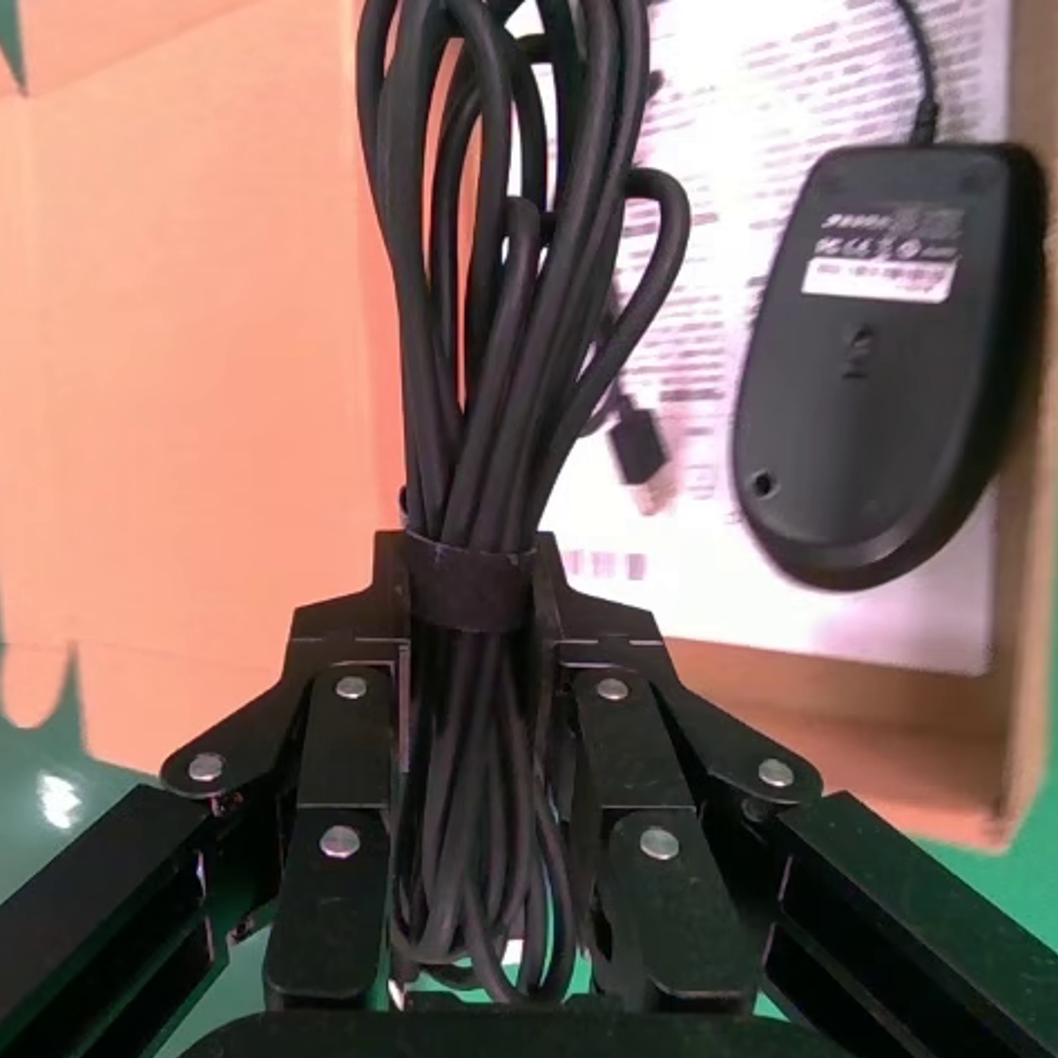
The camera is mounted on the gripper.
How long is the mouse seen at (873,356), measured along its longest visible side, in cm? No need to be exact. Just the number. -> 11
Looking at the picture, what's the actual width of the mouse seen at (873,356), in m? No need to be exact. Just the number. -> 0.06
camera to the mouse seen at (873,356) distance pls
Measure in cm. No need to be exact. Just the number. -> 23
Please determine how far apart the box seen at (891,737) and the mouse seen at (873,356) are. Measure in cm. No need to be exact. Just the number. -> 10
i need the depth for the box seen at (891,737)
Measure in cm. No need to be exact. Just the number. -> 25
